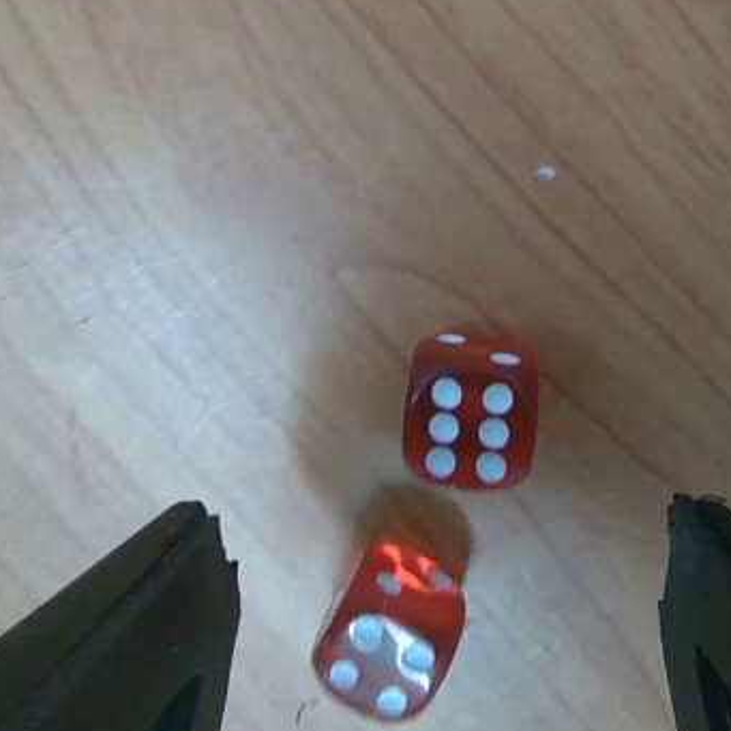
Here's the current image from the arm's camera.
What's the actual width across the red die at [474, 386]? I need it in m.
0.016 meters
